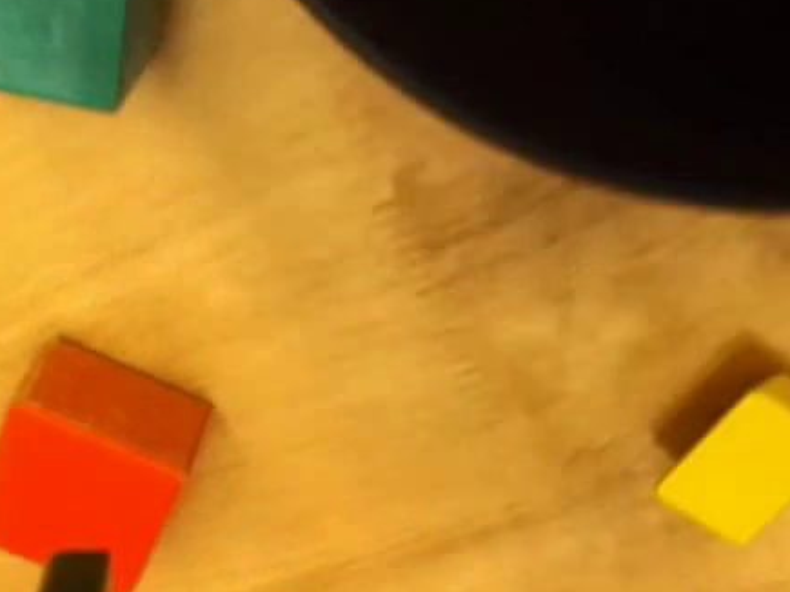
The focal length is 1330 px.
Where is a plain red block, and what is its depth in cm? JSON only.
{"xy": [100, 433], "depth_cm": 26.0}
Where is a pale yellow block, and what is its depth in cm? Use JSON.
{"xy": [770, 447], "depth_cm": 24.4}
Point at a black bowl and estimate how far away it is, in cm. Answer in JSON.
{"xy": [745, 15], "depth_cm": 19.6}
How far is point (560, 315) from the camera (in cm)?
25.8
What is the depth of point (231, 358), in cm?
27.5
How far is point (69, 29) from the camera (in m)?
0.211
